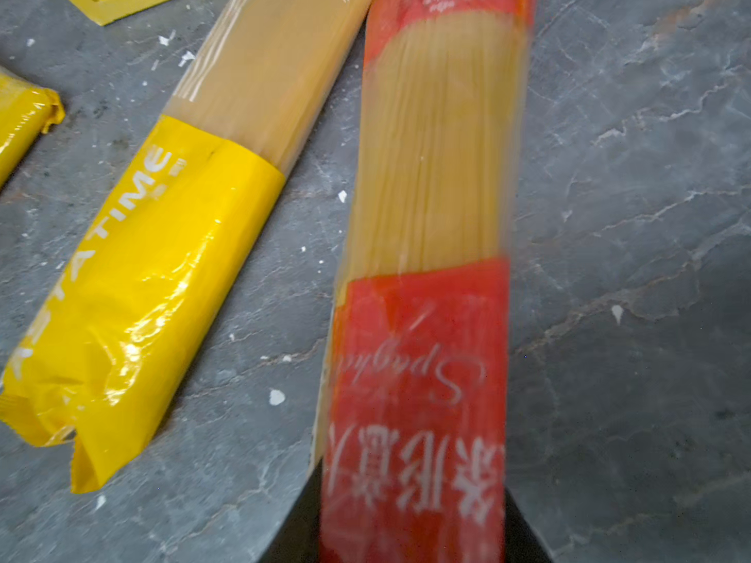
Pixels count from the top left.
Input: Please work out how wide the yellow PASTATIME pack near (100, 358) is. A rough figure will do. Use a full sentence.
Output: The yellow PASTATIME pack near (100, 358) is approximately 7 centimetres in width.
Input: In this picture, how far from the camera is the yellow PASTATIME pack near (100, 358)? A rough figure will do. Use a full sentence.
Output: The estimated depth of the yellow PASTATIME pack near (100, 358) from the camera is 14 centimetres.
